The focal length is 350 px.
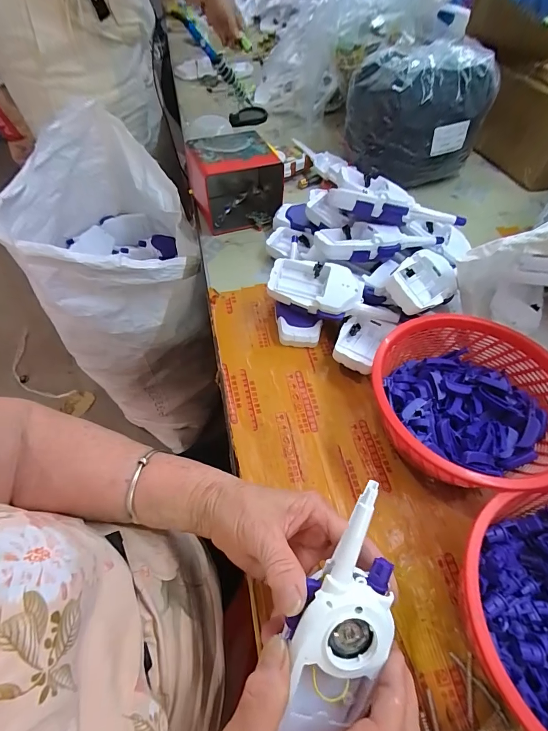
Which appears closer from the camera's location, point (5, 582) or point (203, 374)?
point (5, 582)

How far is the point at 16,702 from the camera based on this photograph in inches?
5.87

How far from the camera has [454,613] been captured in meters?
0.277

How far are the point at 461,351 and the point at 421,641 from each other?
0.280m

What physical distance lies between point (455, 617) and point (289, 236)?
0.499m

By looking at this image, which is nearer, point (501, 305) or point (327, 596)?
point (327, 596)

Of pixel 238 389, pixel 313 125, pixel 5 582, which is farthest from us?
pixel 313 125

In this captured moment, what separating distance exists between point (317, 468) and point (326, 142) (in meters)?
0.630

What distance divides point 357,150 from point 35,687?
2.579 ft

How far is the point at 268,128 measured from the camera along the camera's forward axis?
2.723ft

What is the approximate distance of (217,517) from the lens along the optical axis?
0.258 metres

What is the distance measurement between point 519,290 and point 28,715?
1.953ft

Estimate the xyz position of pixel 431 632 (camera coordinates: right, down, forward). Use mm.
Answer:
(127, 215, 270)

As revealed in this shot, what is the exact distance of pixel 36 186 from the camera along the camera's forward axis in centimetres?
62.1

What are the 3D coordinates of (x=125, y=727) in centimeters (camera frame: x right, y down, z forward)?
(-9.0, 21.8, 19.9)

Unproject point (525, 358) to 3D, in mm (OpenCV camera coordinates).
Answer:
(255, -5, 360)

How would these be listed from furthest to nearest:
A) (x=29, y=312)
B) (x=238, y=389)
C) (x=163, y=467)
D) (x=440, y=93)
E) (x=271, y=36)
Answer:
(x=29, y=312), (x=271, y=36), (x=440, y=93), (x=238, y=389), (x=163, y=467)

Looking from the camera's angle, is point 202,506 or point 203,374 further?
point 203,374

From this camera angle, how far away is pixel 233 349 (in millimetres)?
440

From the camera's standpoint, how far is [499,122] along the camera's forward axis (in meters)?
0.691

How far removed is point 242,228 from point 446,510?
495 millimetres

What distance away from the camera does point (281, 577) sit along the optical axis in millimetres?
215

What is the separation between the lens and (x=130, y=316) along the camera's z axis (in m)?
0.599
